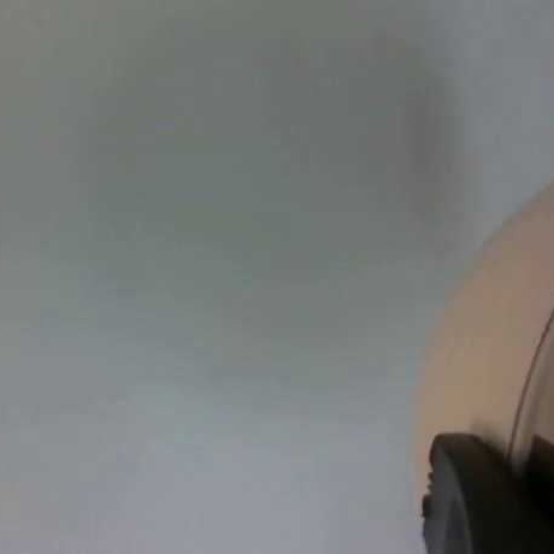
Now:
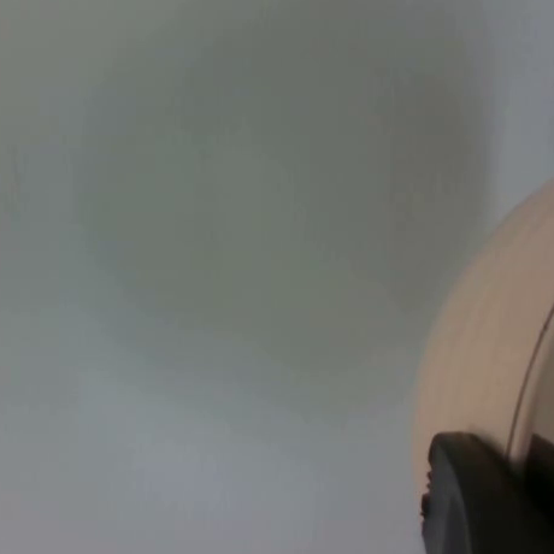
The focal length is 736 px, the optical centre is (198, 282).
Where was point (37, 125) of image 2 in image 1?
out of view
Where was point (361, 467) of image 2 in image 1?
out of view
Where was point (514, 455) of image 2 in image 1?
on the gripper
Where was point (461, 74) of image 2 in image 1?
out of view
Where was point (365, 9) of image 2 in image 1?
out of view
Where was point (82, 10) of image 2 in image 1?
out of view
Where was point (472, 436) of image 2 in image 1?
on the gripper
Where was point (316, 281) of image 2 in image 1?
out of view
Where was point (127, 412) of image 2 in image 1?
out of view
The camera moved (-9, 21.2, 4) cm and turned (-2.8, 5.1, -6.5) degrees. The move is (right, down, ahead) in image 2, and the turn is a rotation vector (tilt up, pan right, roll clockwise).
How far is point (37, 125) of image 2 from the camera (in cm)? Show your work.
Match in image 1: out of view, so can't triangulate
Depth by eye ≈ 22.2 cm
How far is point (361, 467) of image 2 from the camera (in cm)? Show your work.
Match in image 1: out of view, so can't triangulate
Depth by eye ≈ 27.5 cm
